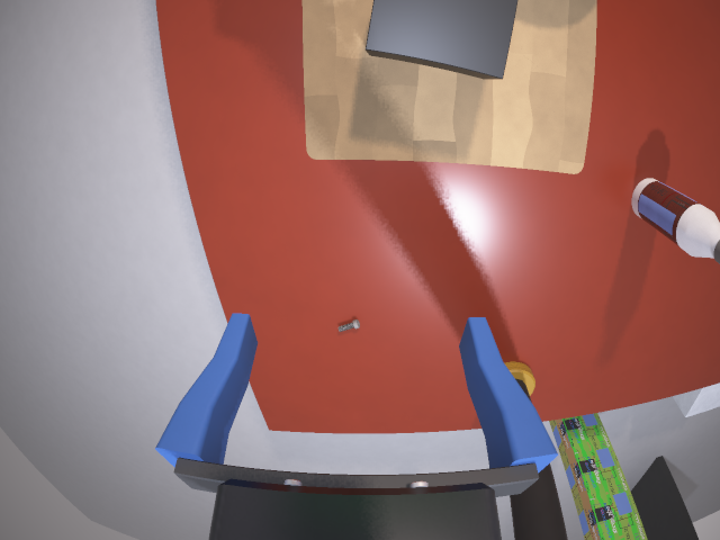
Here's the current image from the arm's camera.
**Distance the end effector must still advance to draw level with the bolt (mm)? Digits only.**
238

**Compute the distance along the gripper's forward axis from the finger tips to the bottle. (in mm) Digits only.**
171

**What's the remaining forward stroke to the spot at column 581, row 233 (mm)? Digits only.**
257

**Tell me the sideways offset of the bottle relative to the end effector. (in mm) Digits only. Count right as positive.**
342

